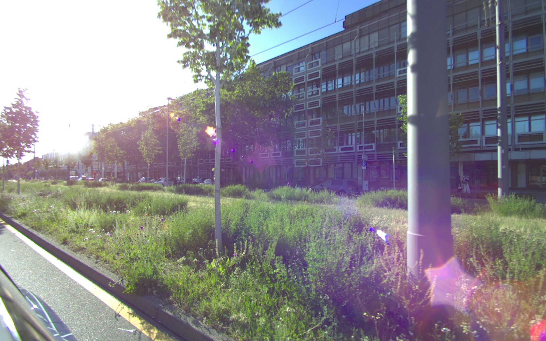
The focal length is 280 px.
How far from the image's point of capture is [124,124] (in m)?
68.5

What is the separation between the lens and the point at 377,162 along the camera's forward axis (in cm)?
3974

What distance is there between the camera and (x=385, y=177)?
34670 mm

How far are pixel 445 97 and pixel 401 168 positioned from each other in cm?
3369

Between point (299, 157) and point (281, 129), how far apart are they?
5.16 m

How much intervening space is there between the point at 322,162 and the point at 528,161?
842 inches

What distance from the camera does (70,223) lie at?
8.02m

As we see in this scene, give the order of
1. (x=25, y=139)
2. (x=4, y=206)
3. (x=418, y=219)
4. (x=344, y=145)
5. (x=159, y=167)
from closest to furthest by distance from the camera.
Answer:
(x=418, y=219)
(x=4, y=206)
(x=25, y=139)
(x=344, y=145)
(x=159, y=167)

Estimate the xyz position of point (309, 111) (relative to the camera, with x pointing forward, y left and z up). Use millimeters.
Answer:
(42787, -6204, 8504)

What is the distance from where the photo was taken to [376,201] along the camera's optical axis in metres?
12.3

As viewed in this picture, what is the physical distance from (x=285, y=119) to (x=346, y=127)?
29.6ft

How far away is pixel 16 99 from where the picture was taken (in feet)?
53.0

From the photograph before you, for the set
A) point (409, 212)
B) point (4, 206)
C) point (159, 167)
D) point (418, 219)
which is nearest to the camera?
point (418, 219)

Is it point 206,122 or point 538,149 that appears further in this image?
point 206,122

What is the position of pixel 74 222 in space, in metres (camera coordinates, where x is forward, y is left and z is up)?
(7.53, 5.15, -1.38)

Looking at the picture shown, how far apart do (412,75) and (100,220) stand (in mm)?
8893

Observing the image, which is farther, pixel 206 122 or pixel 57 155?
pixel 57 155

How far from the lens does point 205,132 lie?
3727cm

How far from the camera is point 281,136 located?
138ft

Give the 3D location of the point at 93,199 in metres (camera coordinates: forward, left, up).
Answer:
(11.77, 7.28, -1.19)

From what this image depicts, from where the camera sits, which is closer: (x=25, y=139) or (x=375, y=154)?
(x=25, y=139)

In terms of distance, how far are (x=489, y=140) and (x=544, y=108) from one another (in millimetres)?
4906

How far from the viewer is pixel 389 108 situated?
1346 inches
